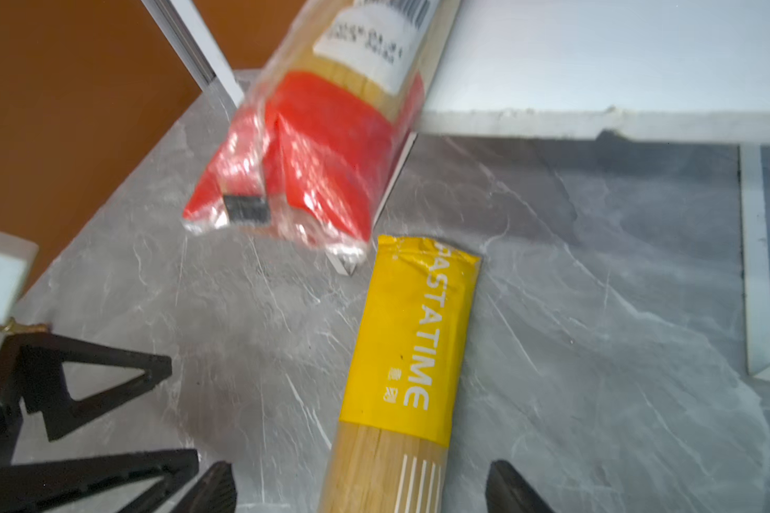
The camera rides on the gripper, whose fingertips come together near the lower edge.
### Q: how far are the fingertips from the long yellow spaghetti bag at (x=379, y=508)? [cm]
Looks like 12.2 cm.

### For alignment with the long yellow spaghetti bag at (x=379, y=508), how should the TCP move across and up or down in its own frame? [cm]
The gripper should go 0.6 cm right and 10.6 cm down.

